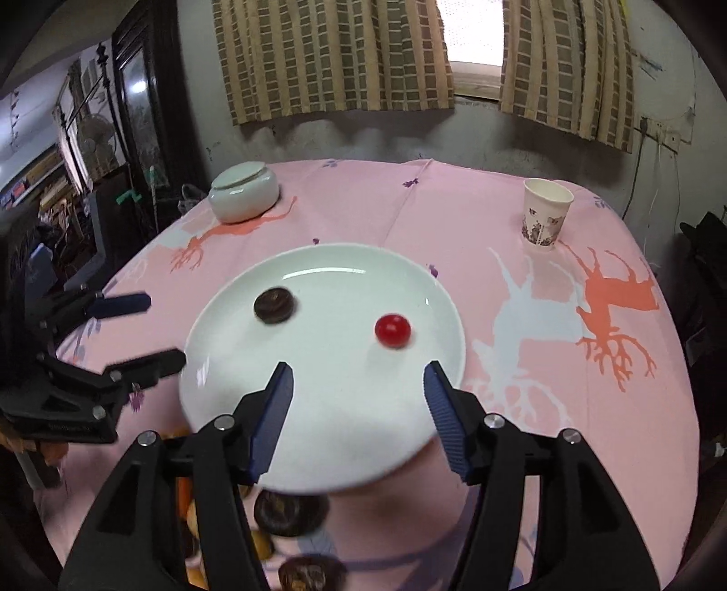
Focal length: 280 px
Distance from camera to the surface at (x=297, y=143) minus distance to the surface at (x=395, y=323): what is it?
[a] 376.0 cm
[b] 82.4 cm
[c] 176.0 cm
b
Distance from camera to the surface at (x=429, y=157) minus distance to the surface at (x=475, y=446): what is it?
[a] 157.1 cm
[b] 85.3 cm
b
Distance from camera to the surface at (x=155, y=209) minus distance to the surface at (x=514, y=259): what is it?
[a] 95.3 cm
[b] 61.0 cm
a
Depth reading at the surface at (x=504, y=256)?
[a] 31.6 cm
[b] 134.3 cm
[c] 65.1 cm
a
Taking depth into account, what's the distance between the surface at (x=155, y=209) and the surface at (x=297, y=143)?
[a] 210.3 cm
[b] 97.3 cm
b
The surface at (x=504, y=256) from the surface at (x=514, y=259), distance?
1.3 cm.
